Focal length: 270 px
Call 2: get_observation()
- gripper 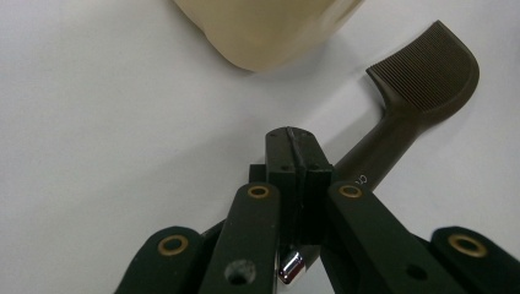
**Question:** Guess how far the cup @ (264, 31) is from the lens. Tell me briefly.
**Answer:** 4 inches, roughly.

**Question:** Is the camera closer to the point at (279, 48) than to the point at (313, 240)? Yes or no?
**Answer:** no

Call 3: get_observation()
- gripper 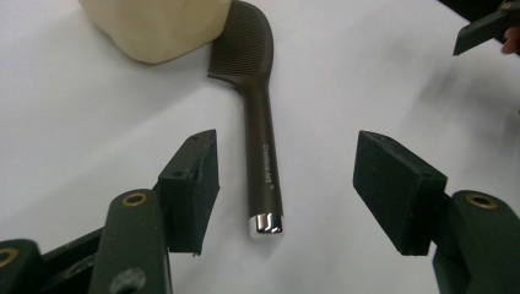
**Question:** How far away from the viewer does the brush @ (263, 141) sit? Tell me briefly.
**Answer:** Around 6 inches.

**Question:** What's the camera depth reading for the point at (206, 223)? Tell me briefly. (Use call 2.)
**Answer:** 4 inches from the camera.

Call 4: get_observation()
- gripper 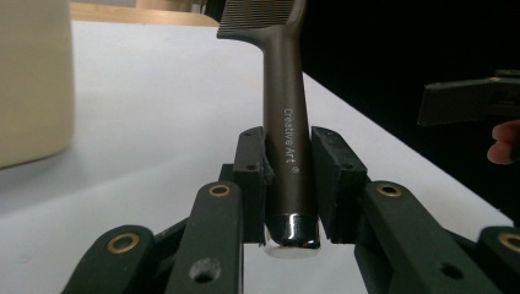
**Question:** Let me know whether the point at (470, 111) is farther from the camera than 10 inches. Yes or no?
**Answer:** no

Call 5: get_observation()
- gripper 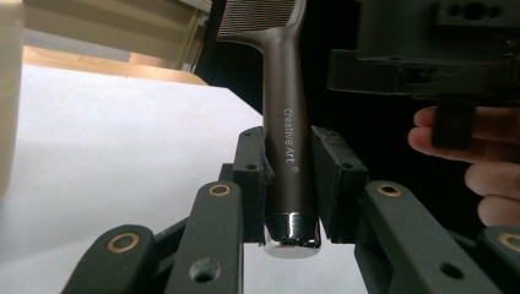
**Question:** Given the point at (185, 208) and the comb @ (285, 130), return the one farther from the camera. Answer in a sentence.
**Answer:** That would be the point at (185, 208).

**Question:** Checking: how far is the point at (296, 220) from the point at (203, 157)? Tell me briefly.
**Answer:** About 8 inches.

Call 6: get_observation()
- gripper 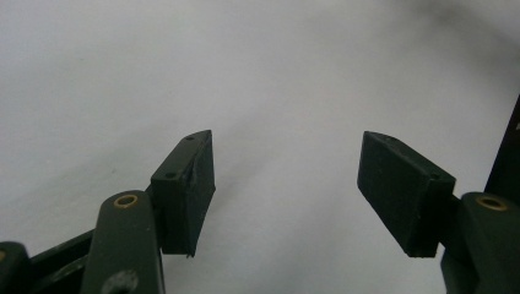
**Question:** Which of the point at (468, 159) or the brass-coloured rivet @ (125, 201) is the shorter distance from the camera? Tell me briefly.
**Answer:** Closer: the brass-coloured rivet @ (125, 201)

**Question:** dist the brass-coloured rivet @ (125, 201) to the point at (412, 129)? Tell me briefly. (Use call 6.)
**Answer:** Estimated: 8 inches.

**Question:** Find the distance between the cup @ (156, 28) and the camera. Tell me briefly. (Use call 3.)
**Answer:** 6 inches or so.

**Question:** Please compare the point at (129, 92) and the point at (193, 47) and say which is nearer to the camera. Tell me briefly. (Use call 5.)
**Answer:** the point at (129, 92)

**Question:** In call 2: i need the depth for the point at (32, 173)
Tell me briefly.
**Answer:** 3 inches, roughly.

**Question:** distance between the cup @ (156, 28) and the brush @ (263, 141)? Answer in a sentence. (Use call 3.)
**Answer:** They're about 4 inches apart.

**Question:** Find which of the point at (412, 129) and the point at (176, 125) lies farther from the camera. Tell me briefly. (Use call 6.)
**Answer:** The point at (412, 129), I'd say.

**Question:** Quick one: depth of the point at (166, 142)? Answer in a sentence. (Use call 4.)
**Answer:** It's roughly 8 inches from the lens.

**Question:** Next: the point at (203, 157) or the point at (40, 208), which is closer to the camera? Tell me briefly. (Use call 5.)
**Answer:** Looks like the point at (40, 208).

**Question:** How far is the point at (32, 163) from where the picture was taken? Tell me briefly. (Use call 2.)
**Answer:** 4 inches from the camera.

